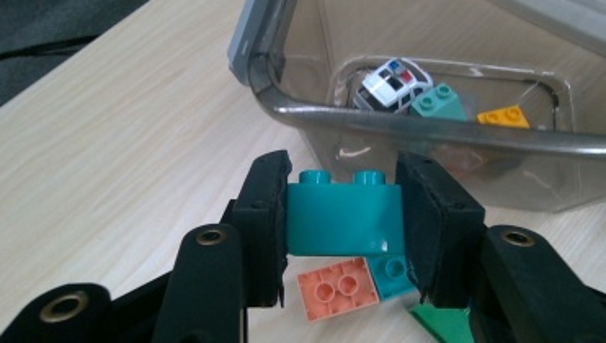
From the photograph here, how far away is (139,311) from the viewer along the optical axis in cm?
6.6

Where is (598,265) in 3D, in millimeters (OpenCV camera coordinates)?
(198, 63, 232)

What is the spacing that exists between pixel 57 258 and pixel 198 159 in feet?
0.447

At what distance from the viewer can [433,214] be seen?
0.257 feet

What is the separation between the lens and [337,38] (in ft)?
0.984

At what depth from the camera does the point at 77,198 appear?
1.020 feet

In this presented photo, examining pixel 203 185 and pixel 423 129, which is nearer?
pixel 423 129

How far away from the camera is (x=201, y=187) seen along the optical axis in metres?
0.298

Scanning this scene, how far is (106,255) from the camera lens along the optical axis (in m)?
0.286

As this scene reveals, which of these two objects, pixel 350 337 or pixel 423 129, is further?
pixel 350 337

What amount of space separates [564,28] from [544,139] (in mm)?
236

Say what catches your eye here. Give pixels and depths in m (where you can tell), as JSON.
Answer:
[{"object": "orange block", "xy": [503, 116]}, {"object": "teal block", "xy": [440, 103], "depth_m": 0.257}, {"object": "white toy car", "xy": [391, 85], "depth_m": 0.266}, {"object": "clear smoky plastic bin", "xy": [456, 134]}, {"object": "teal plastic two-stud brick", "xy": [342, 216], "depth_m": 0.099}]

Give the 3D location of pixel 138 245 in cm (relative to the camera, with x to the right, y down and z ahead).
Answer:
(-13.1, 5.9, 28.6)

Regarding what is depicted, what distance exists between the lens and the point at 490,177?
203 mm

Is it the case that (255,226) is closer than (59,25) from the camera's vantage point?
Yes

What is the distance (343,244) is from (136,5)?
154.9cm

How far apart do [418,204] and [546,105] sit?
10.39 inches

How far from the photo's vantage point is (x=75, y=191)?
31.4 cm
